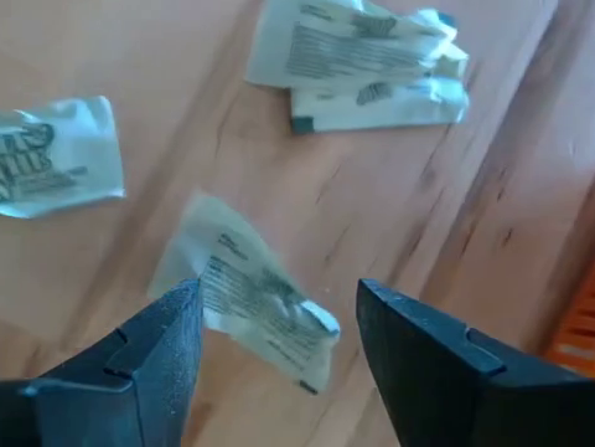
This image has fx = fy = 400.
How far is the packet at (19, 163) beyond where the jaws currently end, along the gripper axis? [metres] 0.012 metres
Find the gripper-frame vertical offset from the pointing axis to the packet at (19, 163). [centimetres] 3.3 centimetres up
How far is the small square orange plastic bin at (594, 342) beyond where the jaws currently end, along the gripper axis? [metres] 0.019 metres
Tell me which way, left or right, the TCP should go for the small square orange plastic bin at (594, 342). Right
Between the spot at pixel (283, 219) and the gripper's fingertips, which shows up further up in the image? The spot at pixel (283, 219)
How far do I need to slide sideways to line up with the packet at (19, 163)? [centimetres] 7.2 centimetres left
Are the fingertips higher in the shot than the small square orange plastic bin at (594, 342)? Yes
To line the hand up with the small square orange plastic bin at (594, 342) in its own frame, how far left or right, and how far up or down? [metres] 0.109 metres right; 0.030 metres down
